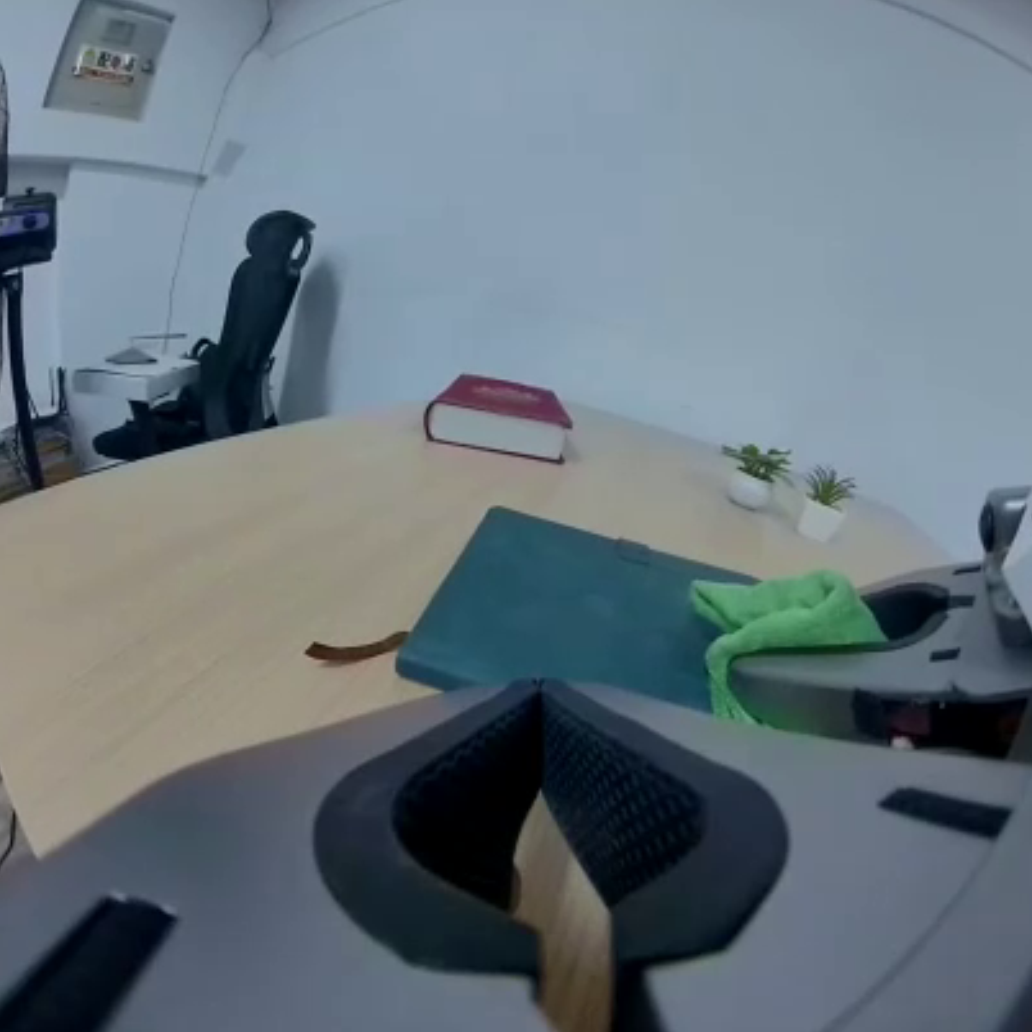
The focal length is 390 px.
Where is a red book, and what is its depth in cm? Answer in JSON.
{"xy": [478, 412], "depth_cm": 44.2}
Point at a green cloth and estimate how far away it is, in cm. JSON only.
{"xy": [820, 607], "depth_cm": 13.4}
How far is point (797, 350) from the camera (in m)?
0.78
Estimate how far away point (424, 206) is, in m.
1.00
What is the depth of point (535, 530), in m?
0.26
